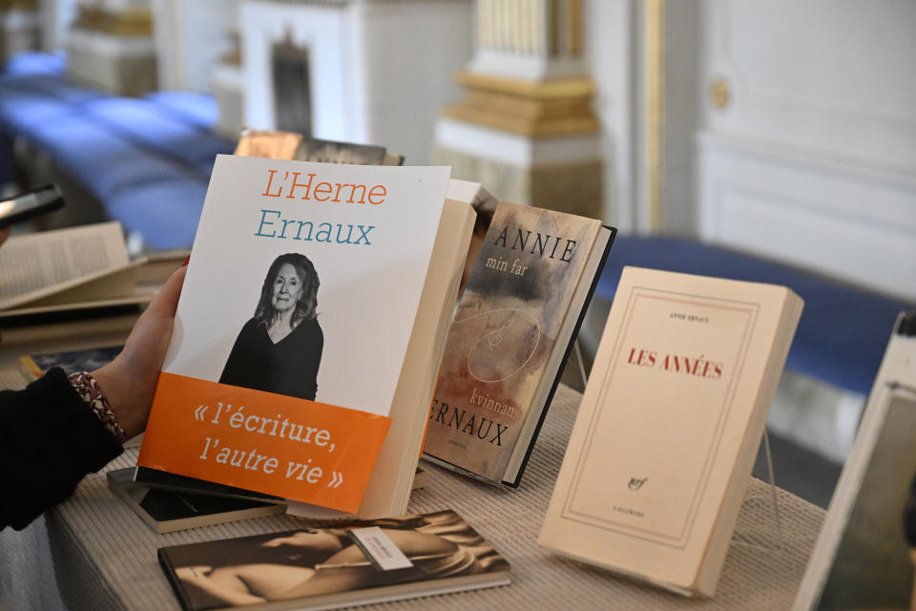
I'm about to grab the cream colored book seen at (670, 425). How wide is it? Tell me briefly.

12 centimetres or so.

what's the real distance the dark book cover seen at (182, 505) to the cream colored book seen at (670, 425)
Tell me briefly.

Roughly 35 centimetres in a straight line.

The cream colored book seen at (670, 425): how long? Tell me briefly.

About 20 centimetres.

What's the depth to the cream colored book seen at (670, 425)? Answer in a sentence.

The cream colored book seen at (670, 425) sits about 107 centimetres away.

